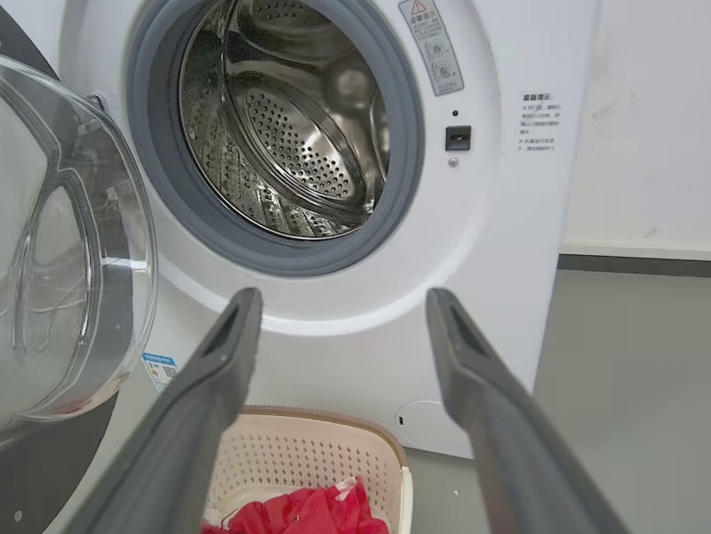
depth of the cream laundry basket at 305,451:
58 centimetres
camera range to the spot at 214,100:
79 centimetres
distance from camera to the spot at 515,427:
7 centimetres
est. distance the spot at 505,162 to the cream laundry basket at 305,451:
45 centimetres
more distant: the spot at 705,134 or the spot at 241,461:
The spot at 705,134
the spot at 505,162 vs the spot at 654,30 closest:
The spot at 505,162
